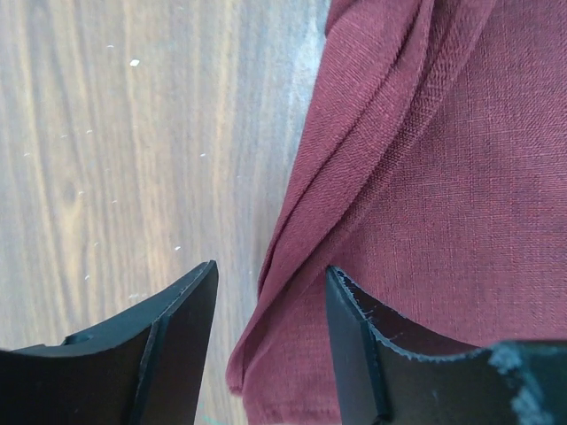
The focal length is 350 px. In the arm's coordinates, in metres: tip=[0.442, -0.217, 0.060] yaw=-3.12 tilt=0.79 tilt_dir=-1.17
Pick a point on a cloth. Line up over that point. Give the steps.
Cloth: at (428, 188)
Spot straight below the gripper: (271, 271)
Gap right in the picture ≈ 0.063 m
Gap up in the picture ≈ 0.036 m
Picture right, in the arm's axes = (cos(yaw), sin(yaw)) = (cos(-3.12), sin(-3.12)) = (-1.000, -0.022)
Picture up, in the arm's axes = (-sin(yaw), cos(yaw)) = (0.022, -1.000)
Move = gap right × picture right + gap up × picture up = 0.063 × (-1.000, -0.022) + 0.036 × (0.022, -1.000) = (-0.062, -0.037) m
Target = tip + move = (0.442, -0.217) + (-0.062, -0.037) = (0.380, -0.254) m
Length of the move = √((-0.062)² + (-0.037)²) = 0.072 m
Lined up already (within 0.02 m)? 0.072 ≥ 0.02, so no
